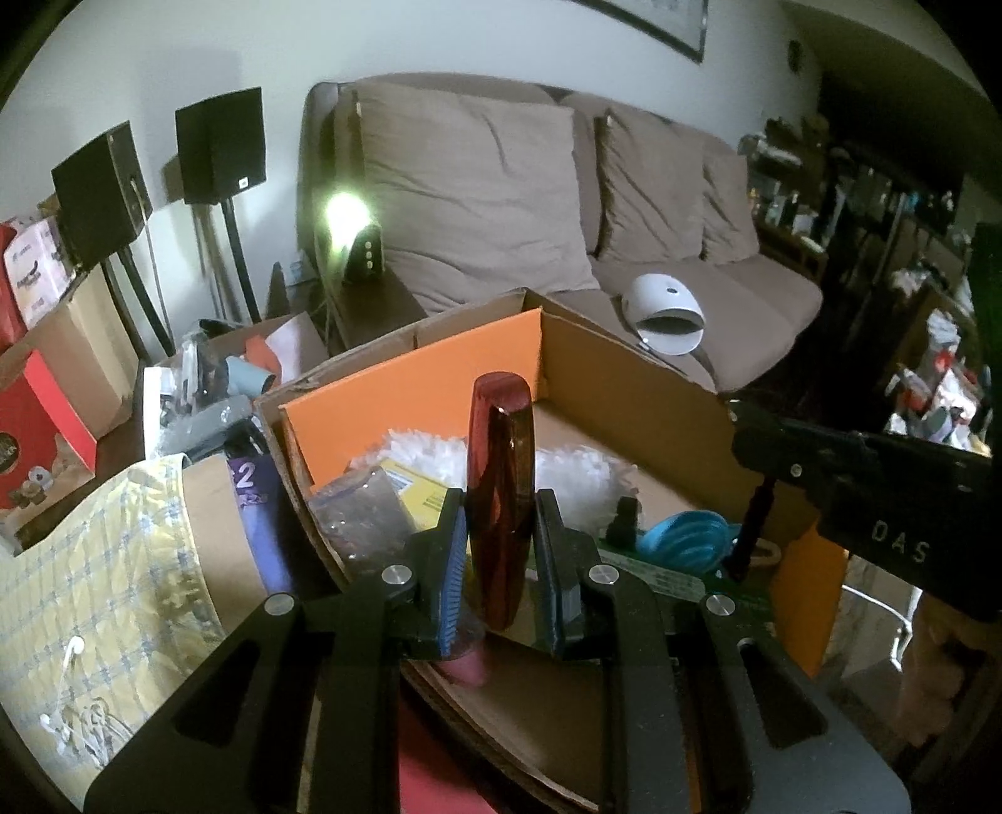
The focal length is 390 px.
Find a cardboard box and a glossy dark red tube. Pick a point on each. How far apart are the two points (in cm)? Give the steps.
Cardboard box: pixel (603, 394), depth: about 32.6 cm
Glossy dark red tube: pixel (502, 439), depth: about 9.9 cm
Difference in the image plane: about 9.2 cm
Depth difference = 32.6 - 9.9 = 22.7 cm
Total distance = sqrt(difference in the image plane^2 + depth difference^2) = sqrt(9.2^2 + 22.7^2) = 24.5 cm
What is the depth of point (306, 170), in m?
0.737
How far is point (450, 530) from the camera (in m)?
0.094
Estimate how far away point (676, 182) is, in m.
1.019
